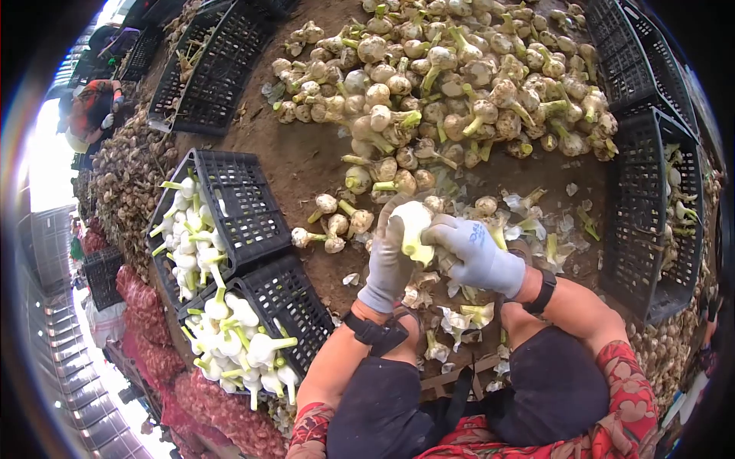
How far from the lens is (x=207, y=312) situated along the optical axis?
1.339 feet

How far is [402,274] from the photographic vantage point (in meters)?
0.340

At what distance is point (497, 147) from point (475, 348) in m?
0.503

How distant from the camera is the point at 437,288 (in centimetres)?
53.5

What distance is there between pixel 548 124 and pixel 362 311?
0.536 metres

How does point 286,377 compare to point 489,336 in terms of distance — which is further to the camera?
point 489,336

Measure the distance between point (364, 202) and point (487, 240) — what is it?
325 millimetres

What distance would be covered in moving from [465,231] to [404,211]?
3.48 inches

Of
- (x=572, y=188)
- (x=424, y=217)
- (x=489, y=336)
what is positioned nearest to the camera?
(x=424, y=217)

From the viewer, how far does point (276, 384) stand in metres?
0.433

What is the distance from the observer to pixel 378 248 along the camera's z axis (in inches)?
12.26

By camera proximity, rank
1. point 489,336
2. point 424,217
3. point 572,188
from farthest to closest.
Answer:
point 489,336
point 572,188
point 424,217

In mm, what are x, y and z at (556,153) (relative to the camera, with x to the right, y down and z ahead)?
(417, -212, 398)

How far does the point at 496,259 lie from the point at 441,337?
1.239ft

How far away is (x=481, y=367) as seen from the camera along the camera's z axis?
535 millimetres

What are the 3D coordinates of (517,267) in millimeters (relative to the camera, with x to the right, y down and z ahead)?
(183, 30, 267)

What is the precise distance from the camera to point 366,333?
12.85 inches

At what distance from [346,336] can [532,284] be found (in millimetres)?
267

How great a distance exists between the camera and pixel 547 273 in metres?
0.263

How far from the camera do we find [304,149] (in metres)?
0.553

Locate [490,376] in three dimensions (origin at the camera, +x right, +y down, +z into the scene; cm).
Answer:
(33.6, 38.7, 55.4)

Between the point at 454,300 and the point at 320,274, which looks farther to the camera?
the point at 320,274
